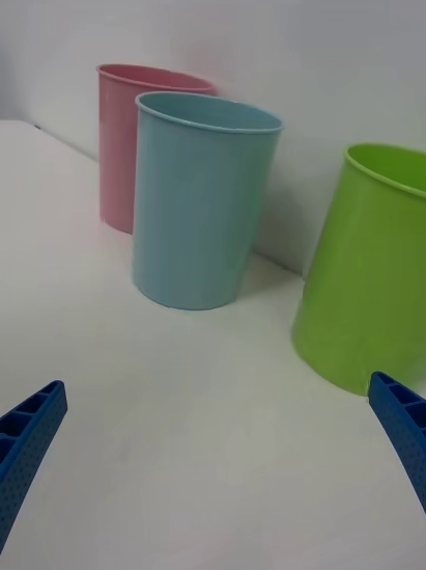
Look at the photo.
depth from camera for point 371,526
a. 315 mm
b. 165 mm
a
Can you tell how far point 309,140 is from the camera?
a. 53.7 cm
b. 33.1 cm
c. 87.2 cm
a
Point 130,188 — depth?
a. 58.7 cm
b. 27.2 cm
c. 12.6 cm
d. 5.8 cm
a
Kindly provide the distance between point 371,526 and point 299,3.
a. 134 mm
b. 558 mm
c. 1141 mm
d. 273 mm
b
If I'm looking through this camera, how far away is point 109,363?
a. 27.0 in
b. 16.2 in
b
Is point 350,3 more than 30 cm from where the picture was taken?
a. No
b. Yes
b
